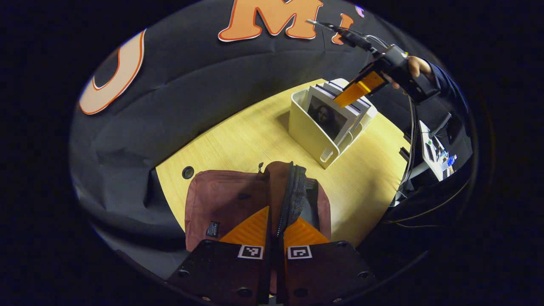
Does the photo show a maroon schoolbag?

Yes.

